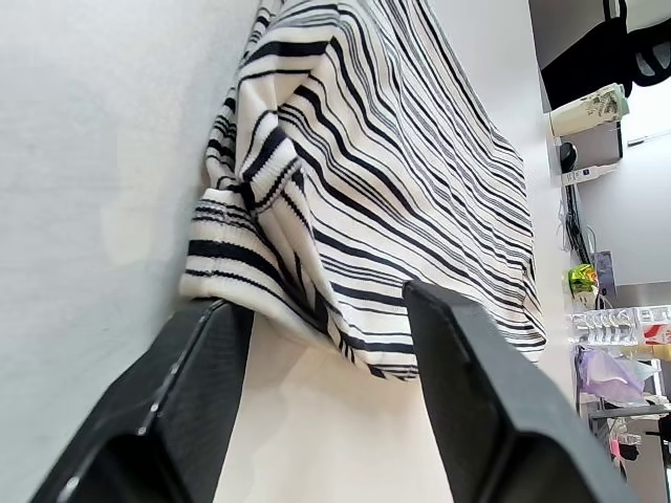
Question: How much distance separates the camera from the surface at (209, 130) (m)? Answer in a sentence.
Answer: It's roughly 0.095 m from the lens.

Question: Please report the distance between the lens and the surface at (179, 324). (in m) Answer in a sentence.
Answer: The depth is 0.069 m.

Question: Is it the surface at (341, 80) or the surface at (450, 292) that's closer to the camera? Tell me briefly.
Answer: The surface at (450, 292), I think.

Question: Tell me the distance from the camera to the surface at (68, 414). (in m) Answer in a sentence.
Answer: Its depth is about 0.068 m.

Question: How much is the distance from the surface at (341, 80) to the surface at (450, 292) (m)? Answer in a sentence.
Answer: I'd say 0.096 m.

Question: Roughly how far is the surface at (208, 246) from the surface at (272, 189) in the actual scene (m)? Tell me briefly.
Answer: roughly 0.022 m

